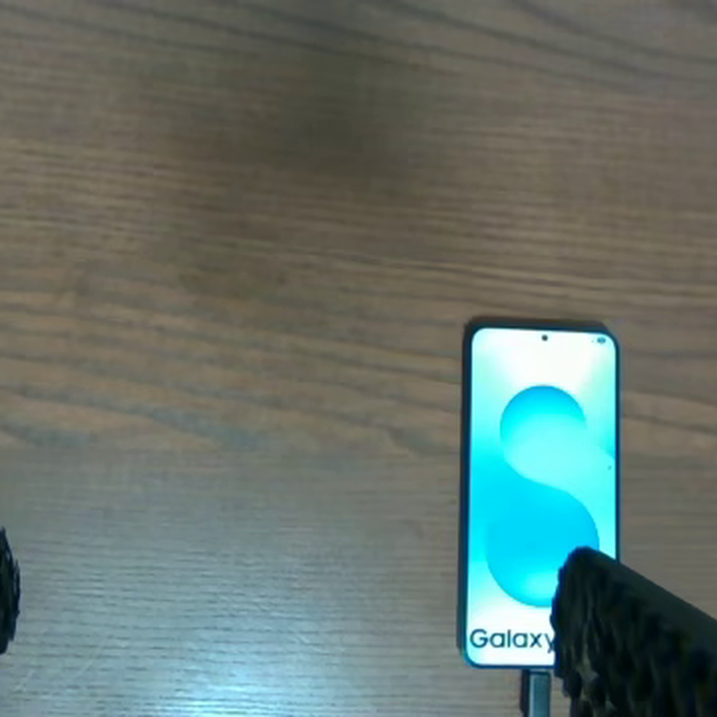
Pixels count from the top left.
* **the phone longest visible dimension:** 15.9 cm
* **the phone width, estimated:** 7.5 cm
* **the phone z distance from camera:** 30.6 cm
